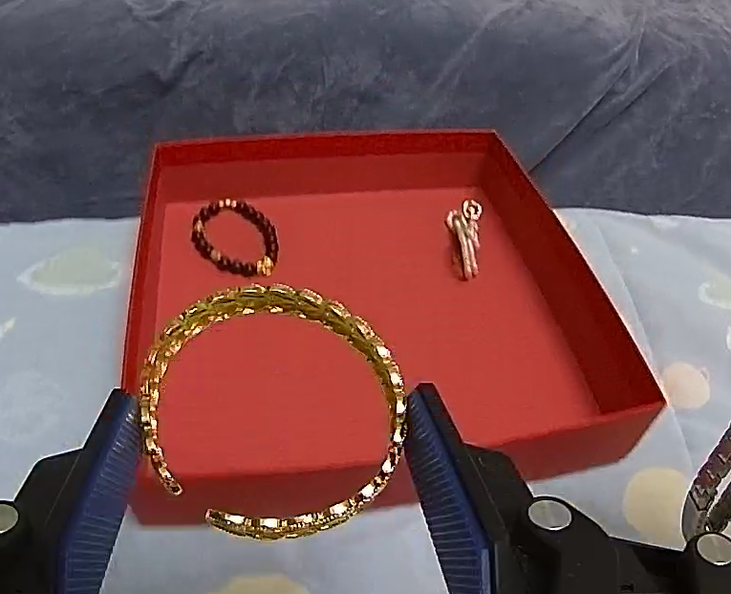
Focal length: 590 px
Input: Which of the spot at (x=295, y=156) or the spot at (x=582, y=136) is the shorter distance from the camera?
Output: the spot at (x=295, y=156)
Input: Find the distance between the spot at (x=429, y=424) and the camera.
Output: around 4.3 inches
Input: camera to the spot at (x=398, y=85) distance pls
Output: around 30.5 inches
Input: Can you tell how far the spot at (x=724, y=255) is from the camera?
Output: around 15.8 inches
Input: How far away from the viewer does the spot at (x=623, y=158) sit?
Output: around 33.8 inches
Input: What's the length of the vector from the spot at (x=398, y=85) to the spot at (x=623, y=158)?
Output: around 15.0 inches
